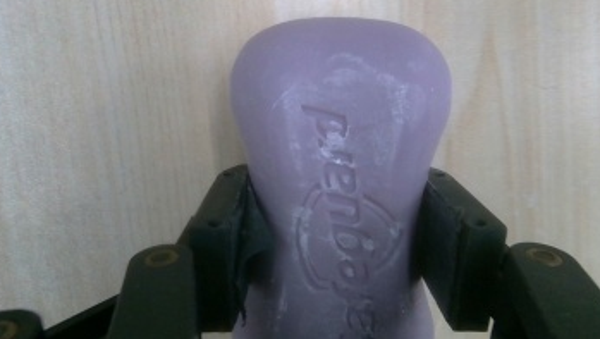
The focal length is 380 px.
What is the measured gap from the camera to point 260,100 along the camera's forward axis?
0.231ft

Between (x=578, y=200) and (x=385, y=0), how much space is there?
0.104 m

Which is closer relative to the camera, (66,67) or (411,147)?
(411,147)

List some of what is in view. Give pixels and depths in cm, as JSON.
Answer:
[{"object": "purple soap bar", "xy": [341, 174], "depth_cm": 7.2}]

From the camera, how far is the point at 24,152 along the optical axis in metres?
0.105

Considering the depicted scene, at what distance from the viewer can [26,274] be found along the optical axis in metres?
0.109

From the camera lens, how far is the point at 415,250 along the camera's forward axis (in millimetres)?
81

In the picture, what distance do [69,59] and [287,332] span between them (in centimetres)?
9.3

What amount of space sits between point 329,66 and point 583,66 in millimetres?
116

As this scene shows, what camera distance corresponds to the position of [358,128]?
0.228ft

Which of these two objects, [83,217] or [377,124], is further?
[83,217]

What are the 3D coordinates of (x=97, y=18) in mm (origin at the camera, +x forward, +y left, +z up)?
(103, 57, 42)

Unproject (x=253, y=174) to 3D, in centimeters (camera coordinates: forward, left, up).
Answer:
(7.9, 1.0, -0.1)

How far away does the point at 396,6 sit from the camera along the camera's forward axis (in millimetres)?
117

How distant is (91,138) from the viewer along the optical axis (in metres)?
0.107

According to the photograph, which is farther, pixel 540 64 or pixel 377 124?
pixel 540 64

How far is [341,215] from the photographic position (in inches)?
2.88
